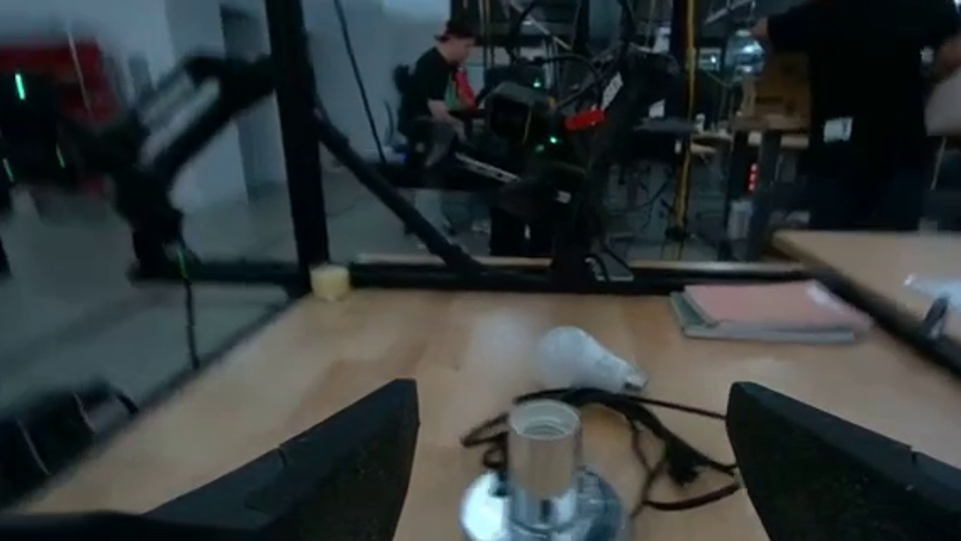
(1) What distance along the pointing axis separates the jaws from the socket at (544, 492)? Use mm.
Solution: 154
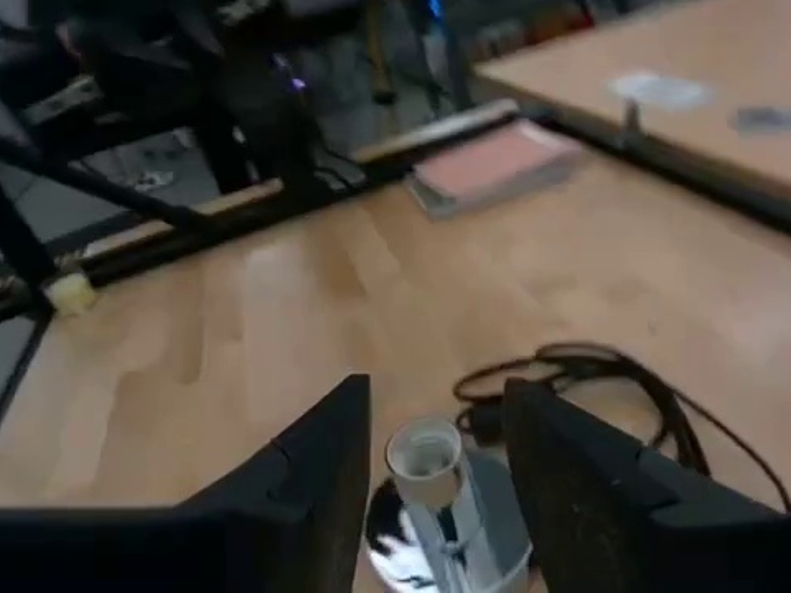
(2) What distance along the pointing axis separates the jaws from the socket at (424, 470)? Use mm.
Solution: 122
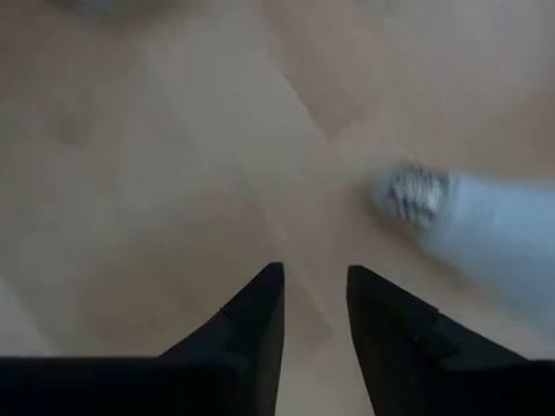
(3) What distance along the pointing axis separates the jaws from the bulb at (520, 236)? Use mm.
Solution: 33
